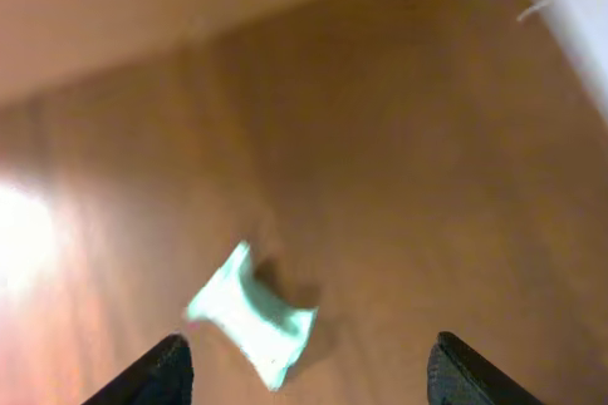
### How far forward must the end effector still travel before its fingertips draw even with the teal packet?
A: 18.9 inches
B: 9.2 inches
B: 9.2 inches

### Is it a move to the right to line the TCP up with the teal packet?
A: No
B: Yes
A: No

